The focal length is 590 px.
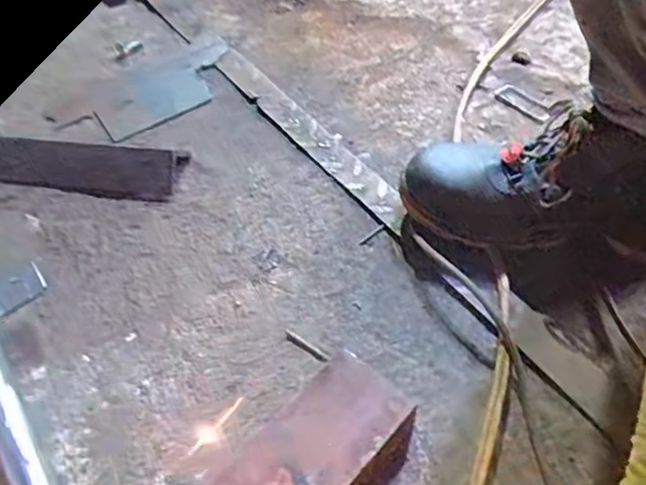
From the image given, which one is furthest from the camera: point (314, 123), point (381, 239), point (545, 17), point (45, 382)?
point (545, 17)

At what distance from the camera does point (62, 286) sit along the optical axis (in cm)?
60.3

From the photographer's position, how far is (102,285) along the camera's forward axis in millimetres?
596

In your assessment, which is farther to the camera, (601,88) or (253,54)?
(253,54)

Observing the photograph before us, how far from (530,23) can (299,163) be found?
389 mm

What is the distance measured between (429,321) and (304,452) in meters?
0.171

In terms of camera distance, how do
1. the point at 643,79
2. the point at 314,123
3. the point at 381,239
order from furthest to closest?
1. the point at 314,123
2. the point at 381,239
3. the point at 643,79

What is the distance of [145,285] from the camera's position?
23.35 inches

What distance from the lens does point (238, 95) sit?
2.506 feet

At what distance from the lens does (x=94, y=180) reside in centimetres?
67.6

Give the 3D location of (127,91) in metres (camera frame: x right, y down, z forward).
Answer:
(-0.258, -0.200, 0.778)

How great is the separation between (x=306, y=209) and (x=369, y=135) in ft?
0.441

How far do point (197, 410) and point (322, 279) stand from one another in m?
0.169

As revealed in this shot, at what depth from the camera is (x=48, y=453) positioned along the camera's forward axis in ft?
1.611

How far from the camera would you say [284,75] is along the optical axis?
0.780 m

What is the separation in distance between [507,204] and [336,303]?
0.183m

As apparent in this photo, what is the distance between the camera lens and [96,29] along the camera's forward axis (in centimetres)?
88.3

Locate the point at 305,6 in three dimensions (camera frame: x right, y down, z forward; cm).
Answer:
(-2.7, -36.5, 91.0)

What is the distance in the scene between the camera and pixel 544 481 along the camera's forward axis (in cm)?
44.7

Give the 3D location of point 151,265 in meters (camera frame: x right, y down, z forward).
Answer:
(-0.177, 0.024, 0.607)

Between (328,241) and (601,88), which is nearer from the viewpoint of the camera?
(601,88)

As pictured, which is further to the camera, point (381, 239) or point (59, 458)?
point (381, 239)

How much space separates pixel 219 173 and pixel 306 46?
254 millimetres
